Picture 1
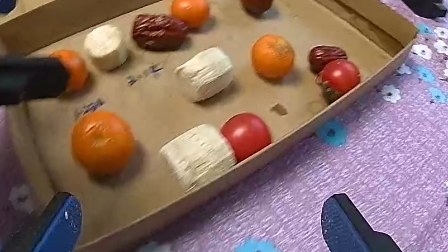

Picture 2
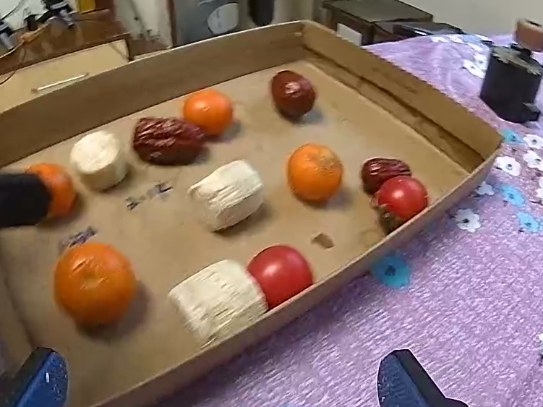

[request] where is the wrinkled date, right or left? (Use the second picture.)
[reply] left
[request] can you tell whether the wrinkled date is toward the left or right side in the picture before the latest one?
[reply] left
